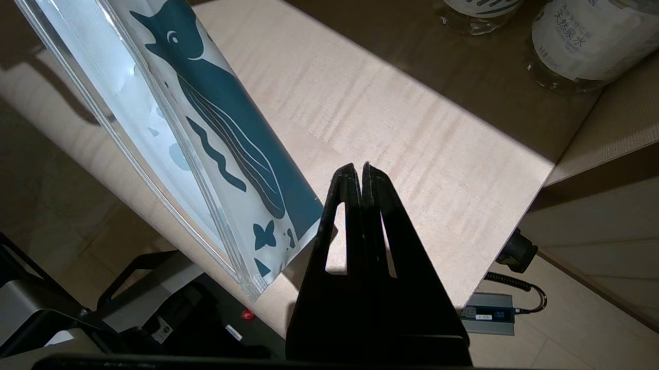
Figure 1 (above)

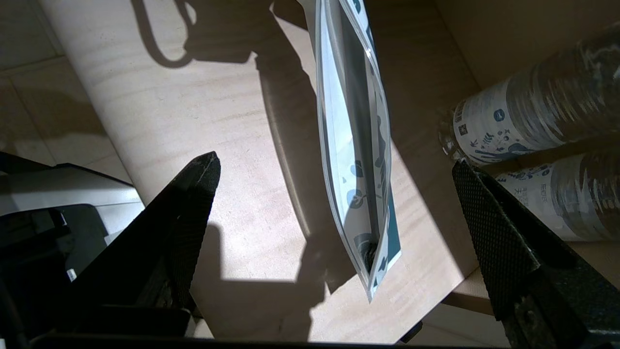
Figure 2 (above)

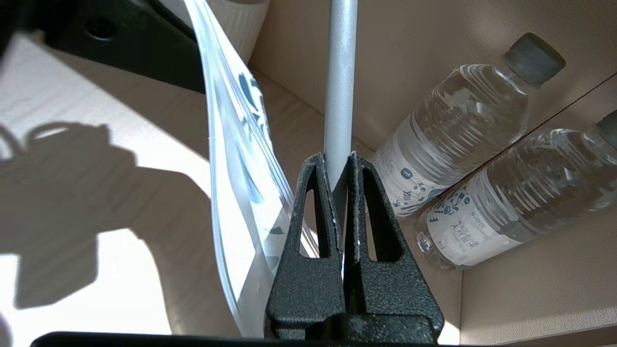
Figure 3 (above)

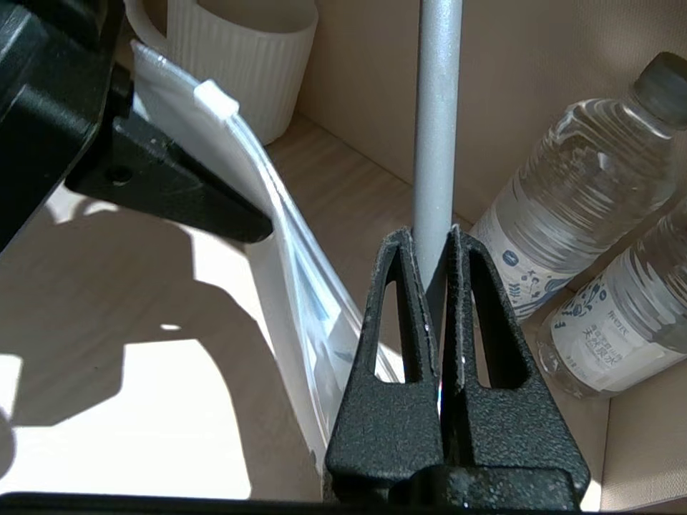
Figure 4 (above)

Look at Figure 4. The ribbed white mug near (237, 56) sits 29 centimetres from the camera.
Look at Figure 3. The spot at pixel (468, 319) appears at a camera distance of 28 centimetres.
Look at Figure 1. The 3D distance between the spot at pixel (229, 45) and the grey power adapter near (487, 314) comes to 94 centimetres.
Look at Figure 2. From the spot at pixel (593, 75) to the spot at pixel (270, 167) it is 23 centimetres.
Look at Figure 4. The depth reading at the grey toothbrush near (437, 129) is 11 centimetres.
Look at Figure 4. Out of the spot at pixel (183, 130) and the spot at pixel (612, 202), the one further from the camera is the spot at pixel (612, 202).
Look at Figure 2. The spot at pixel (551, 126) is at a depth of 23 centimetres.
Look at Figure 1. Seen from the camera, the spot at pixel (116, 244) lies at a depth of 107 centimetres.
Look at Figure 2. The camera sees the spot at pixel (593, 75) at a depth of 20 centimetres.
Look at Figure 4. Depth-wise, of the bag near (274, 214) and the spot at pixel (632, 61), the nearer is the bag near (274, 214).
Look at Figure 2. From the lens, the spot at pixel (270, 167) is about 25 centimetres away.
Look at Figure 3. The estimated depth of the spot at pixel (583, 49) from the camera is 24 centimetres.
